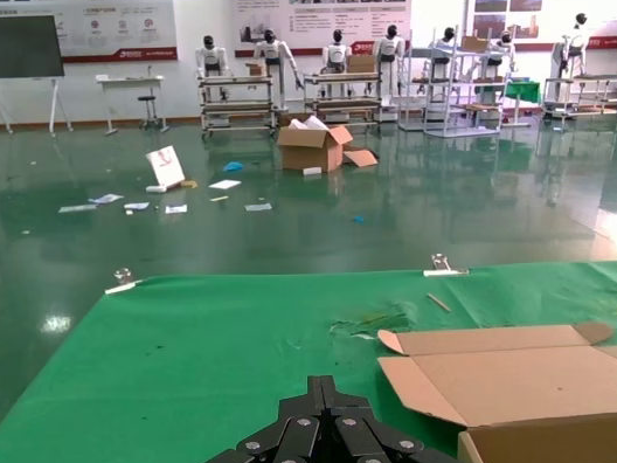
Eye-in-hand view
1. Compute the depth of the point at [390, 248] in camera coordinates. Roughly is fine.
Looks like 270 centimetres.
2. Compute the depth of the point at [195, 94] in camera coordinates. Roughly is fine.
Looks like 588 centimetres.
3. Compute the depth of the point at [236, 214] in camera coordinates. Roughly is fine.
Looks like 326 centimetres.
